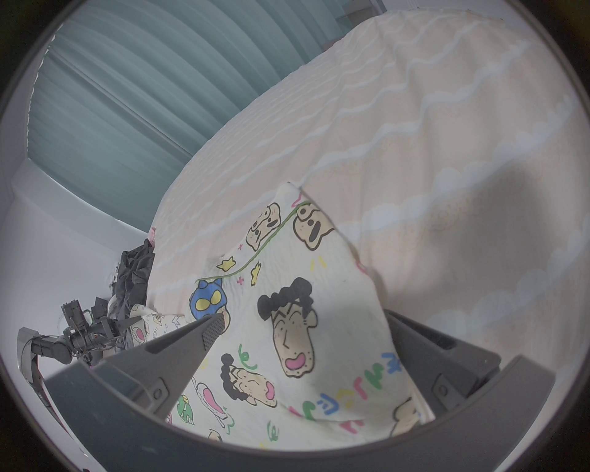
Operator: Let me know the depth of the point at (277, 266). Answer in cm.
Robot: 11.8
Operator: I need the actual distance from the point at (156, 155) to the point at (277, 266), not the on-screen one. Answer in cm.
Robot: 172.1
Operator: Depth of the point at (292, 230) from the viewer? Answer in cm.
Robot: 12.4
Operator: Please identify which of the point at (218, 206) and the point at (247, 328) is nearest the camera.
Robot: point at (247, 328)
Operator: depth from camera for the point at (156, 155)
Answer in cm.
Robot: 105.7
